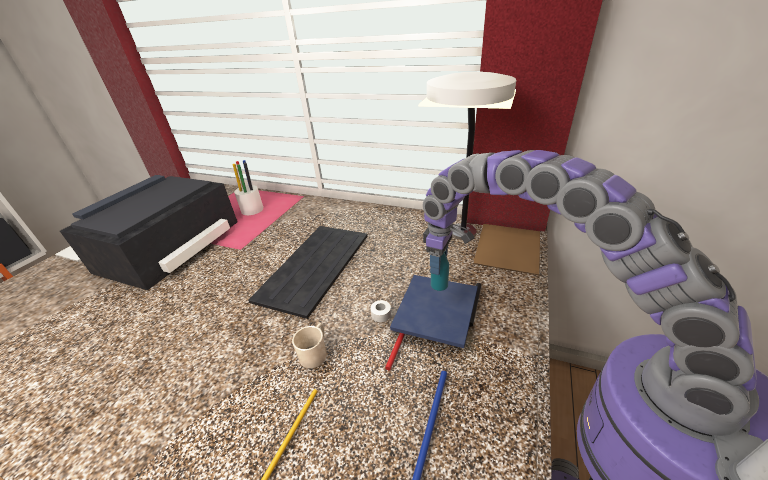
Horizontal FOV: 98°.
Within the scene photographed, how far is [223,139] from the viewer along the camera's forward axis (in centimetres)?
202.5

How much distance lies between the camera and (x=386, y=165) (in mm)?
1713

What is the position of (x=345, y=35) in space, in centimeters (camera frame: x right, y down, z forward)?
(-16.6, -88.0, 144.4)

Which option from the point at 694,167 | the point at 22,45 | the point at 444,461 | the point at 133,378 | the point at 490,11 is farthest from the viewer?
the point at 22,45

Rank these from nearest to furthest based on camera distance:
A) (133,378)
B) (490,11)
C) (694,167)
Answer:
(133,378)
(490,11)
(694,167)

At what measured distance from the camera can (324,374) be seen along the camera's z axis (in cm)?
100.1

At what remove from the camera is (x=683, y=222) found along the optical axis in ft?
4.535

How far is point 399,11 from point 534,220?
40.71 inches

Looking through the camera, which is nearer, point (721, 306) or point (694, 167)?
point (721, 306)

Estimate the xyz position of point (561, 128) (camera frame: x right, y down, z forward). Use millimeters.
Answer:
(668, -420, 1264)

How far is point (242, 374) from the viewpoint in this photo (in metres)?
1.019

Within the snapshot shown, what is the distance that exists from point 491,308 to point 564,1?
1.021 metres

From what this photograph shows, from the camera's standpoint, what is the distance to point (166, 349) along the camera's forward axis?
1116mm

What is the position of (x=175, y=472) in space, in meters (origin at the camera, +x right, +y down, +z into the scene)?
(-0.502, 0.560, 0.809)

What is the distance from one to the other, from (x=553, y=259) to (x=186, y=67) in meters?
2.197

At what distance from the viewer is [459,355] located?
1.025 m

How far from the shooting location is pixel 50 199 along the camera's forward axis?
8.653 ft

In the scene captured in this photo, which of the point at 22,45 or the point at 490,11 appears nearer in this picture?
the point at 490,11

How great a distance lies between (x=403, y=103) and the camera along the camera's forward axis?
1.516 meters

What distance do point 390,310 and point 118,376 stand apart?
873 millimetres

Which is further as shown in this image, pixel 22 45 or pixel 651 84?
pixel 22 45

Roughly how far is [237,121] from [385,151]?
90.3 cm

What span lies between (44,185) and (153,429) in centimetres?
278.1
